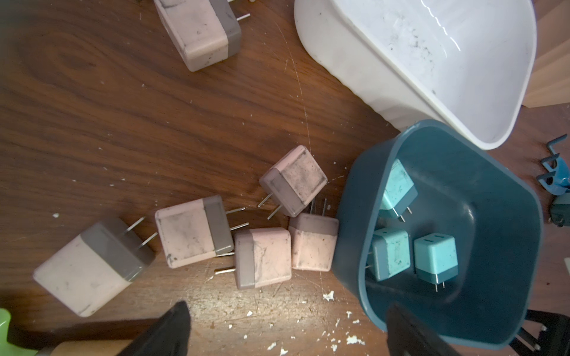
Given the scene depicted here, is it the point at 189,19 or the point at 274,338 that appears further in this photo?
the point at 274,338

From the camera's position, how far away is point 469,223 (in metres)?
0.276

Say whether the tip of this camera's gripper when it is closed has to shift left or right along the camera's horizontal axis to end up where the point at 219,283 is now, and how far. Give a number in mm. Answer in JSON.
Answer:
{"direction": "left", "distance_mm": 56}

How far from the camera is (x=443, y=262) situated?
0.748 feet

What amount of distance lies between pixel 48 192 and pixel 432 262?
1.132ft

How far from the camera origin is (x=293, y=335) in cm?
19.7

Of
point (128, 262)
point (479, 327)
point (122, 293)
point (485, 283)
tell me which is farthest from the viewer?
point (485, 283)

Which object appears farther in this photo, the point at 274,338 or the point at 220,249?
the point at 274,338

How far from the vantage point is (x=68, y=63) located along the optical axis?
134mm

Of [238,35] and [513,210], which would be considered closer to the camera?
[238,35]

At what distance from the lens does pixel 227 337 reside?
175 mm

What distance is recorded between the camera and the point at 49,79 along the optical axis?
0.130 meters

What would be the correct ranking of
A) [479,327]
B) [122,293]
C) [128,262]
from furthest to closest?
[479,327] → [122,293] → [128,262]

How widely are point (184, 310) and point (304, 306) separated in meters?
0.143

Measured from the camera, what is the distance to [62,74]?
133mm

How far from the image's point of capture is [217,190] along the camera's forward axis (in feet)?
0.554

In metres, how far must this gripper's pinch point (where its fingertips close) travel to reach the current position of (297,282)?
0.109

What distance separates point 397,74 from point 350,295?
0.668 ft

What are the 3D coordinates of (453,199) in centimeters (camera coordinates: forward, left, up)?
(26.1, -22.0, -1.3)

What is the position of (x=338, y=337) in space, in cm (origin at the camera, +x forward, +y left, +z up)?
(21.6, -5.8, -15.0)

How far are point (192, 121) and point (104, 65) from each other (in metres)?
0.064

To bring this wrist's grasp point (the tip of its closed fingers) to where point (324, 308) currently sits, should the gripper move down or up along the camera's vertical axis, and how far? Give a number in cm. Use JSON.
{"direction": "down", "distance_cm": 6.7}

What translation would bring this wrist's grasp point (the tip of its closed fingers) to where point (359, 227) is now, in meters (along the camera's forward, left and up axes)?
(0.061, -0.058, 0.022)

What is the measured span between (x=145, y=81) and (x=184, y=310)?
15.1 centimetres

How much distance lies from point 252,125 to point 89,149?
0.116 meters

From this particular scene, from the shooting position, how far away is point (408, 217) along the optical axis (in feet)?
0.791

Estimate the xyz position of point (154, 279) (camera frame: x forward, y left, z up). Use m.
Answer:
(0.155, 0.102, -0.066)
